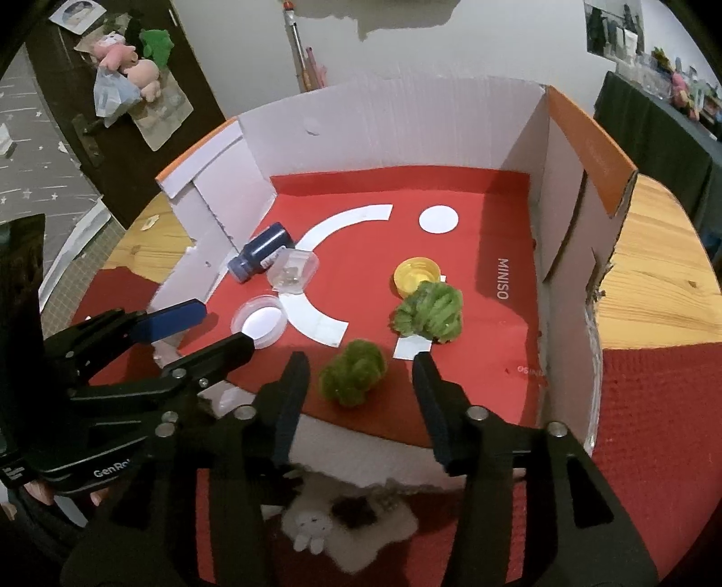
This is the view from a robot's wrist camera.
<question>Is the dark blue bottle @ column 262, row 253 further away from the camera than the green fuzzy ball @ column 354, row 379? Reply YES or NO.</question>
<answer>YES.</answer>
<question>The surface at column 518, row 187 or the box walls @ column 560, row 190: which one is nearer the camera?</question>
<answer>box walls @ column 560, row 190</answer>
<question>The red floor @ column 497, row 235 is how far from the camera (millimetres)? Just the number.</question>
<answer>189</answer>
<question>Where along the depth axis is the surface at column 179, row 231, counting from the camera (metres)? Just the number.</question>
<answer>0.344</answer>
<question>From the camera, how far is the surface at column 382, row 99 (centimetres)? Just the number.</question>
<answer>18.0</answer>
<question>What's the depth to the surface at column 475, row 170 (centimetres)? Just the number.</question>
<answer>19.9</answer>
